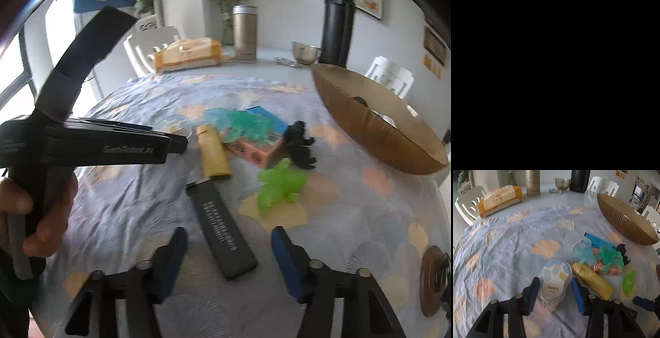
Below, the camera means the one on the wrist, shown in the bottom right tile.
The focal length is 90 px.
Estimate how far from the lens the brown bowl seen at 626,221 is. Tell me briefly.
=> Somewhere near 5.5 inches.
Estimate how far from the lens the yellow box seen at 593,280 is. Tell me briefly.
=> Somewhere near 4.6 inches.
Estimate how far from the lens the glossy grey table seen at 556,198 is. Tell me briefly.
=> Somewhere near 13.2 inches.
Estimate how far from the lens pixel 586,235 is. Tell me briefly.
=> Somewhere near 6.9 inches.
